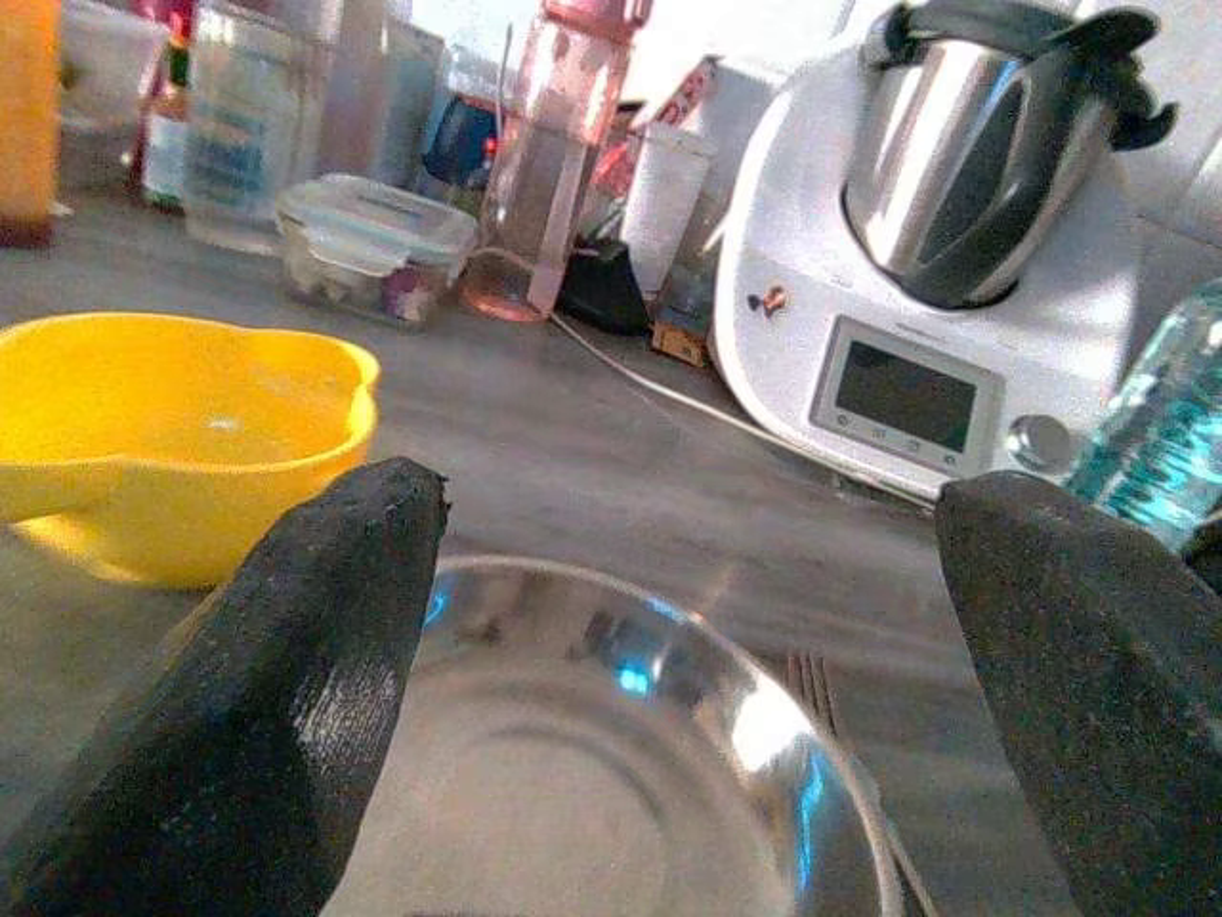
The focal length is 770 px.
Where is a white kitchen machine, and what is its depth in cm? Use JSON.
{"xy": [927, 277], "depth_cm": 53.3}
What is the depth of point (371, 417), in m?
0.25
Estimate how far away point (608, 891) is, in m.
0.18
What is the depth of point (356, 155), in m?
0.69
